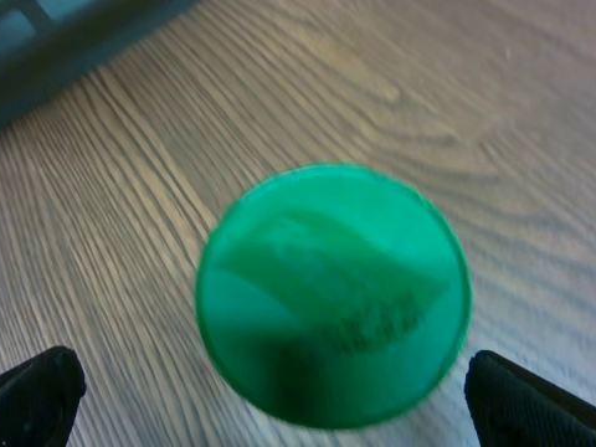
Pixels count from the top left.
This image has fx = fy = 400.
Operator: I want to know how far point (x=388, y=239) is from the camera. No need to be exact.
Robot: 10 centimetres
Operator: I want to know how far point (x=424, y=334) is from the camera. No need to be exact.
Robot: 9 centimetres
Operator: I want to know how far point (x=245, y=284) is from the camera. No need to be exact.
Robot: 10 centimetres
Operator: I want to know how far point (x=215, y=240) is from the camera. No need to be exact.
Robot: 11 centimetres
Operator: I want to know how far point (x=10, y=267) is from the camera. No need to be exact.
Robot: 20 centimetres
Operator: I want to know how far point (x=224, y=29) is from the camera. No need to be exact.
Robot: 26 centimetres
